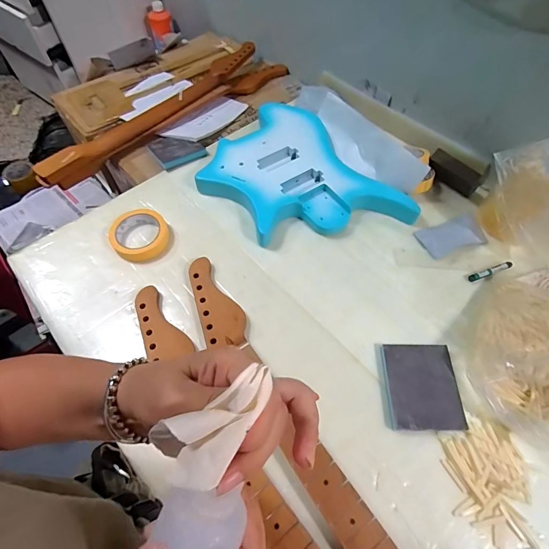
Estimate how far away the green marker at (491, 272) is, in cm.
61.9
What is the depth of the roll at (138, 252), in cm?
63.9
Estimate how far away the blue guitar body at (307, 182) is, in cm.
69.7
